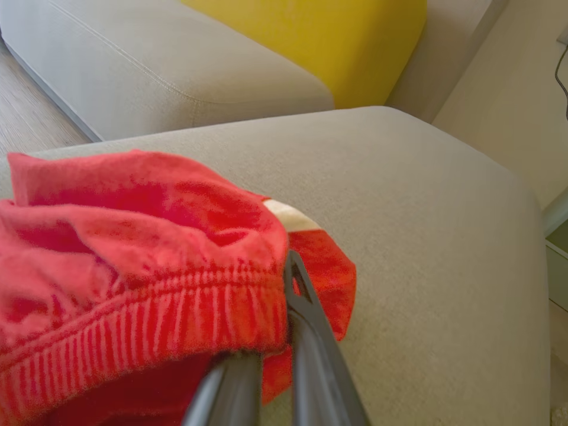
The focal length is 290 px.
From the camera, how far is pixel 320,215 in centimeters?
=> approximately 26.5cm
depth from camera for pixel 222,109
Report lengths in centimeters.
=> approximately 49.7cm
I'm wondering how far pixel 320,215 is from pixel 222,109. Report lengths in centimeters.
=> approximately 32.5cm
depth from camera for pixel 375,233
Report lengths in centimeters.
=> approximately 26.7cm
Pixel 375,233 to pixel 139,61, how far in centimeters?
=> approximately 53.4cm
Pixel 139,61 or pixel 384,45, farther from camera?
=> pixel 384,45
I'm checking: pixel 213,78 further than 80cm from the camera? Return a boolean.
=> false
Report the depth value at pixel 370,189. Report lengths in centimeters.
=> approximately 32.7cm
